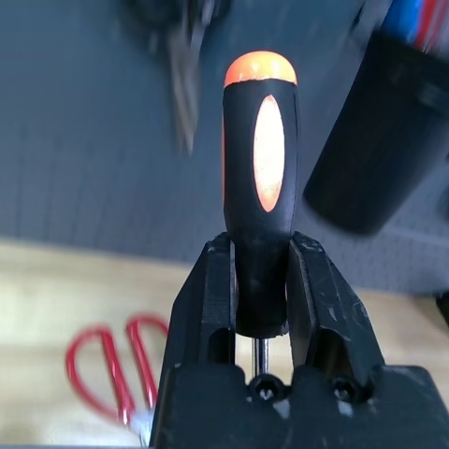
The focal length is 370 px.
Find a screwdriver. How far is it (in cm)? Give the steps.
Pixel: (260, 169)
Opposite edges: (224, 212), (293, 212)
Size in the image = 293 - 224 = 69 px
Physical size: about 2.1 cm
Distance = focal length * physical size / size in the image = 370 * 2.1 / 69 = 11.3 cm
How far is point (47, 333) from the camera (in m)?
0.32
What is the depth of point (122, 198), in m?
0.34
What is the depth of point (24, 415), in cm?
27.8
